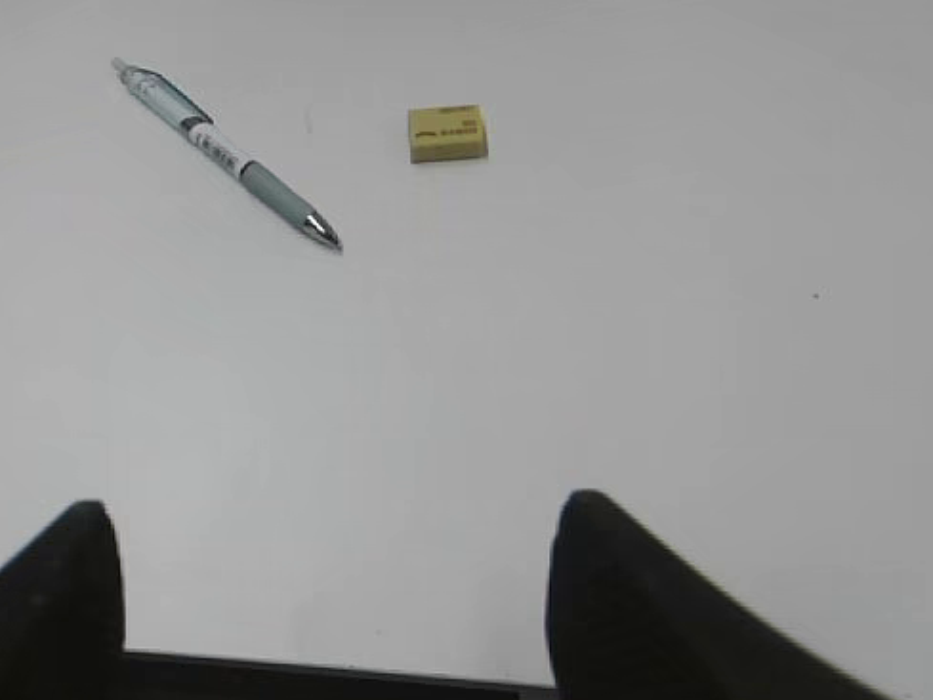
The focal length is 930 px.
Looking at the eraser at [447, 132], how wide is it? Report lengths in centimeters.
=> ~2.3 cm
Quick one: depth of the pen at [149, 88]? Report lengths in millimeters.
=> ~428 mm
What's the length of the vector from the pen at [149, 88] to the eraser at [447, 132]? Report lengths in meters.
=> ~0.137 m
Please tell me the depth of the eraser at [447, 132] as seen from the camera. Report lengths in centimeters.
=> ~40.5 cm
